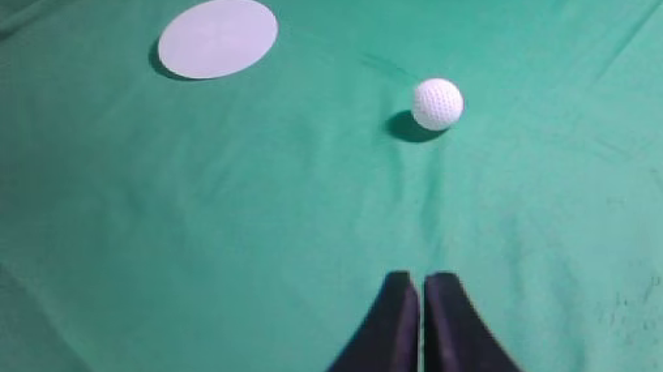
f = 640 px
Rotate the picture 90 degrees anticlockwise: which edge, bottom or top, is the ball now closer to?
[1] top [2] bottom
[1] top
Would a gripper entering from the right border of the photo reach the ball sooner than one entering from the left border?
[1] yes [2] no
[1] yes
